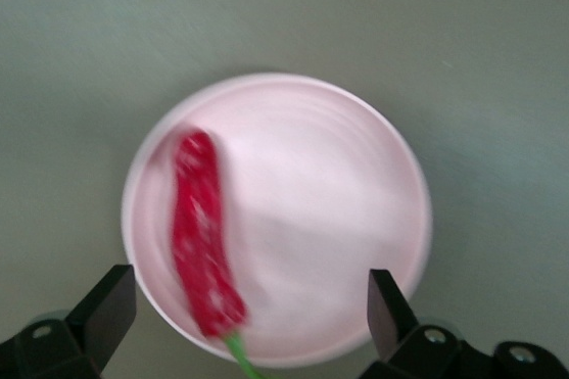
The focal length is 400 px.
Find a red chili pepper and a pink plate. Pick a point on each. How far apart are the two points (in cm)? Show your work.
Red chili pepper: at (203, 229), depth ≈ 25.5 cm
Pink plate: at (334, 198), depth ≈ 28.1 cm
Offset in the image plane ≈ 8.9 cm
Depth offset = 28.1 - 25.5 = 2.6 cm
Straight-line distance = sqrt(offset in the image plane^2 + depth offset^2) = sqrt(8.9^2 + 2.6^2) = 9.3 cm
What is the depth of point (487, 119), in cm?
28.2
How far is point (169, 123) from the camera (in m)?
0.26
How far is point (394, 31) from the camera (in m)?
0.27
